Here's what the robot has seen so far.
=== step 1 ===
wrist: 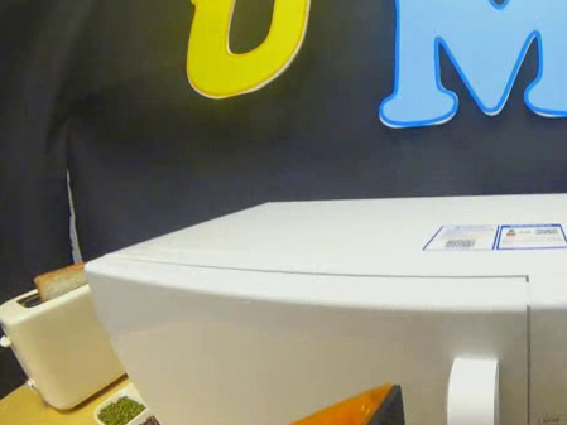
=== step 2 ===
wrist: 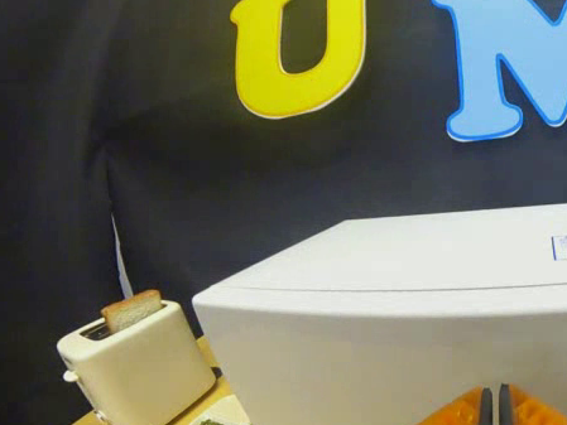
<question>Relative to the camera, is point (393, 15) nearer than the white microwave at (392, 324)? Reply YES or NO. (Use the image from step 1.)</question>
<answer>NO.</answer>
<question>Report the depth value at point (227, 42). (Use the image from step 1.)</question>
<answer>Its depth is about 69.3 cm.</answer>
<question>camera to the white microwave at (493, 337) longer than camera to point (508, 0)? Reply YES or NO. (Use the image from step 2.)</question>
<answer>NO.</answer>
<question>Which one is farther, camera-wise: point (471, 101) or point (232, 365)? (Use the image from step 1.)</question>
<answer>Point (471, 101).</answer>
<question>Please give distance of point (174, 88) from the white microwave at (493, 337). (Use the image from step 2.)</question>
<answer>roughly 86.1 cm</answer>
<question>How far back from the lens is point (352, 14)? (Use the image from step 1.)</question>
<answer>Point (352, 14) sits about 56.1 cm away.</answer>
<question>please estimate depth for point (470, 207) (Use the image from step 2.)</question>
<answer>Estimated at 55.4 cm.</answer>
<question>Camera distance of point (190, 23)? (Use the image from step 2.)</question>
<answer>I'd estimate 84.5 cm.</answer>
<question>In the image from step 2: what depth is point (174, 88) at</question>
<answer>That's 86.4 cm.</answer>
